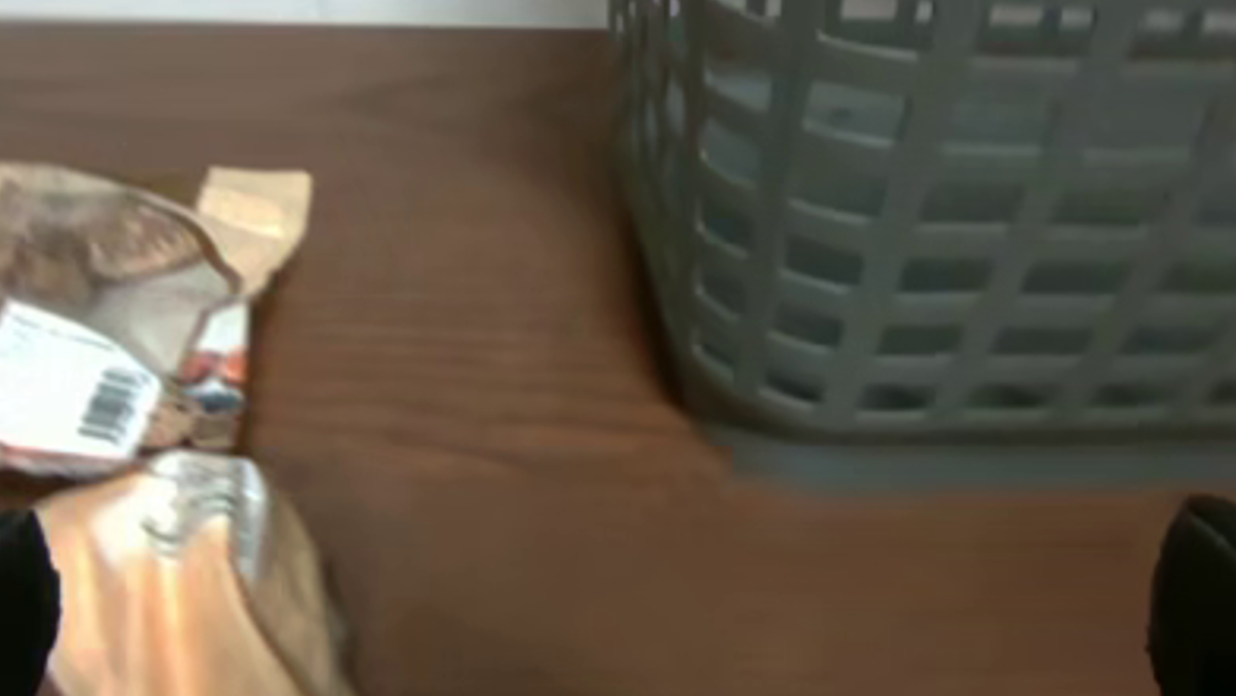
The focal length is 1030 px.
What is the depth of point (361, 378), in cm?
35.8
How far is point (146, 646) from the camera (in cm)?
21.7
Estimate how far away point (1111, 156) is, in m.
0.234
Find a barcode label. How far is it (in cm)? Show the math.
Position in the image: (58, 397)
Edges: (36, 447), (87, 328)
Apparent size = √((87 - 36)² + (447 - 328)²) = 129 px
True size ≈ 3.7 cm
Depth = focal length × true size / apparent size = 1030 × 3.7 / 129 = 29.5 cm
